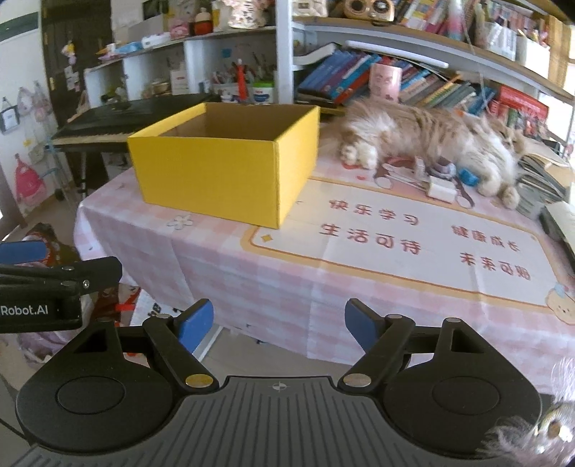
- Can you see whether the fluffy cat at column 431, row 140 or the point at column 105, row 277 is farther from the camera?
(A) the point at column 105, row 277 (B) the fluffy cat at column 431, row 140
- B
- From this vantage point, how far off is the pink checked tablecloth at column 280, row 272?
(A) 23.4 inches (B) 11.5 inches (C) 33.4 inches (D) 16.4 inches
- B
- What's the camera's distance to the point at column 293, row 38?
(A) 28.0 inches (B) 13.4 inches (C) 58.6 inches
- A
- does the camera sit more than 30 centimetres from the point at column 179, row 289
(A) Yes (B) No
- A
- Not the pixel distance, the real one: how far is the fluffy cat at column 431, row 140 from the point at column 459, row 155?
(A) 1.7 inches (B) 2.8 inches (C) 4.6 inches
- B
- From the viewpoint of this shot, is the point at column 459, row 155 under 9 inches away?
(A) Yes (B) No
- B
